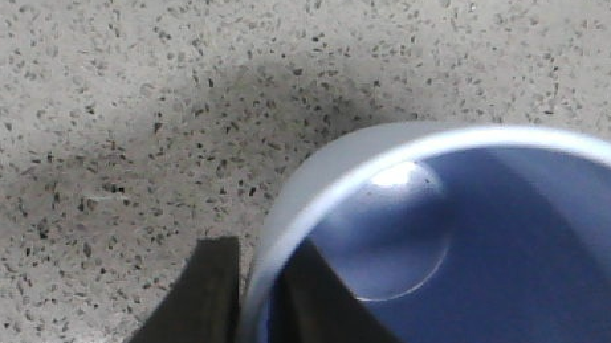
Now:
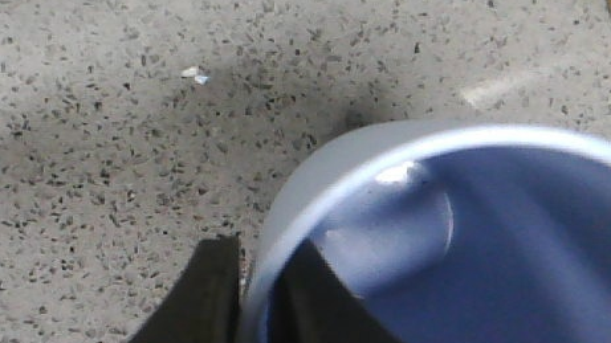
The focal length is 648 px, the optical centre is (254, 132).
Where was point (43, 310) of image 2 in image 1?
[378, 84]
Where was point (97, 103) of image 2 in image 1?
out of view
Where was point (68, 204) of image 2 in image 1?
out of view
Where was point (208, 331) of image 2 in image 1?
on the gripper
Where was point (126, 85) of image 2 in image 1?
out of view
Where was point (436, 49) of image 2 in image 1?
out of view
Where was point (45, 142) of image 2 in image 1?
out of view
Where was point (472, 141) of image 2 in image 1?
on the gripper
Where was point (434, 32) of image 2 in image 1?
out of view
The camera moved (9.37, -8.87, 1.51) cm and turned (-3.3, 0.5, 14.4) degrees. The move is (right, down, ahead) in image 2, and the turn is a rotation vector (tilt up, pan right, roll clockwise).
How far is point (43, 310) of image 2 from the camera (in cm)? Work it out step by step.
Same point in image 1: (378, 84)
Lens distortion: small
With the camera's turn undone = (378, 84) rotated by (3.3, -0.5, -14.4) degrees = (352, 18)
Disparity in x = 352 - 43 = 309 px
Pixels from centre = 352 - 254 = 98 px
Depth = (focal length × move right - pixels from centre × move ahead) / disparity = (648 × 9.37 - 98 × 1.51) / 309 = (6071.76 - 147.98) / 309 = 5923.78 / 309 = 19.2 cm
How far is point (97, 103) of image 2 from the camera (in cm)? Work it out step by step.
Same point in image 1: out of view, so can't triangulate
Depth by eye ≈ 19.8 cm
